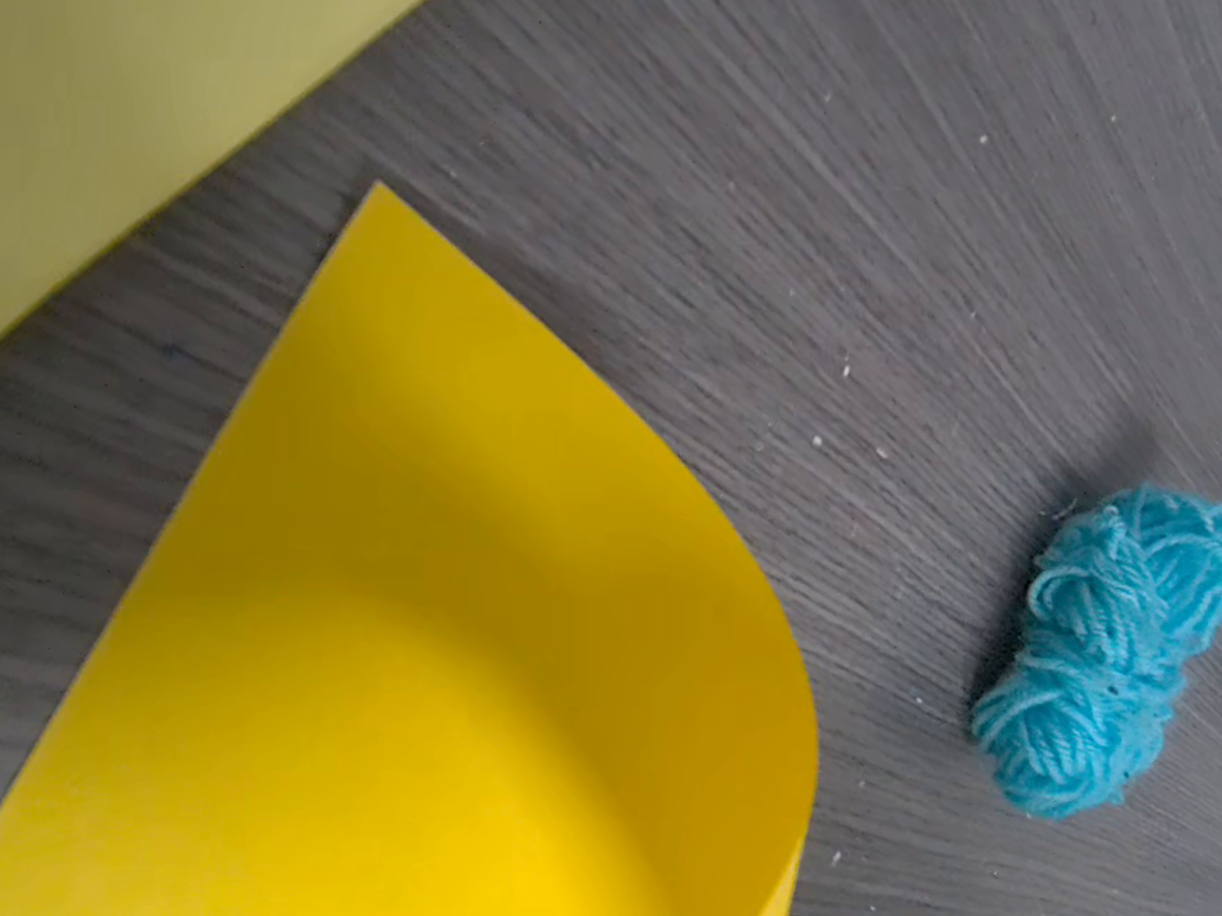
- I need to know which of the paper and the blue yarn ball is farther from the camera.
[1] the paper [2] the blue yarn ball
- 2
